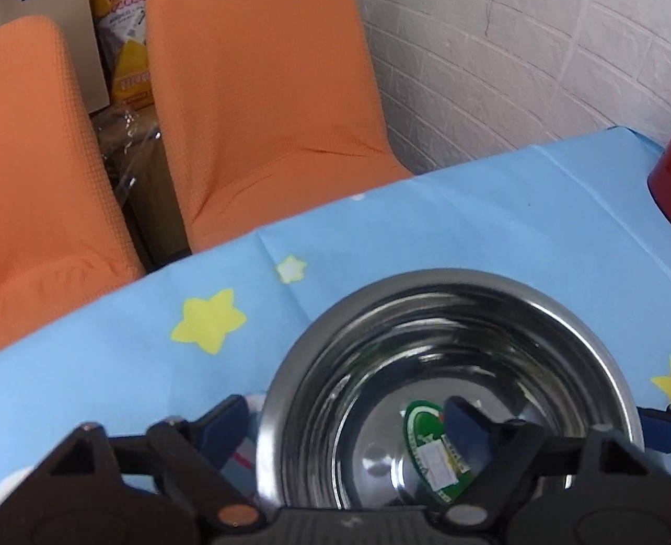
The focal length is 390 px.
> Report the depth value at the surface at (518, 140).
The camera sees the surface at (518, 140) at a depth of 56.4 cm.
> Report the depth value at the surface at (334, 173).
The camera sees the surface at (334, 173) at a depth of 65.2 cm.
> Report the depth value at the surface at (321, 266).
The camera sees the surface at (321, 266) at a depth of 21.0 cm.
